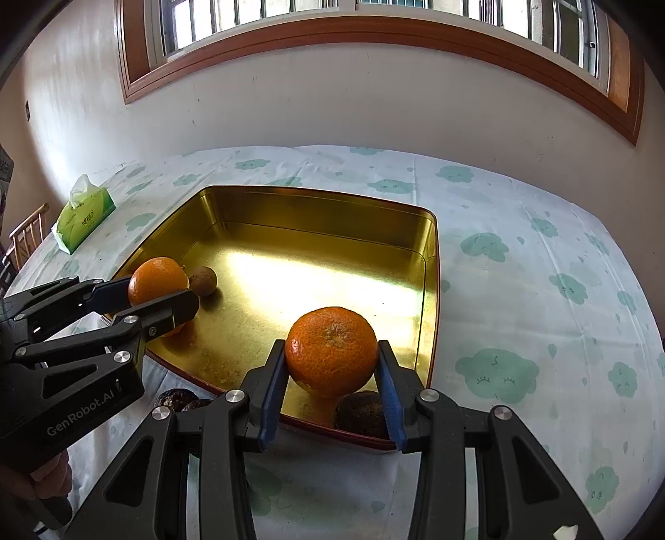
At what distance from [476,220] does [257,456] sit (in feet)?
1.050

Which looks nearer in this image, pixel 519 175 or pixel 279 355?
pixel 279 355

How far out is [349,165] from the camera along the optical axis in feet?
1.208

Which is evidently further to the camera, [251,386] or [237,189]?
[237,189]

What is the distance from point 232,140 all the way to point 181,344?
614 millimetres

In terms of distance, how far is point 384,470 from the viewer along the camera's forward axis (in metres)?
0.113

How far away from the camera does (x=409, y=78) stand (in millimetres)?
376

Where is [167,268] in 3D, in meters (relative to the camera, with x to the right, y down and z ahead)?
(-0.098, -0.008, 0.130)

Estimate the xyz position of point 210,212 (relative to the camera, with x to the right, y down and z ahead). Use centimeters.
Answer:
(-13.6, -7.8, 25.9)

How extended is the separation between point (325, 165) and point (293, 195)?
17.8 cm

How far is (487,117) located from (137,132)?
1.069 meters

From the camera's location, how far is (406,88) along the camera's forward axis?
0.395 m

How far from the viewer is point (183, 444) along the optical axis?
60 millimetres

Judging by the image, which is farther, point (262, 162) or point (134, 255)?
point (262, 162)

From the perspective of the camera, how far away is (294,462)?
11.8 centimetres

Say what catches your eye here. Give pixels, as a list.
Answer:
- dark fruit [360, 411]

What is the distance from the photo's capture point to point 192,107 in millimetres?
521

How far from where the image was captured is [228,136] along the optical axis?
573mm
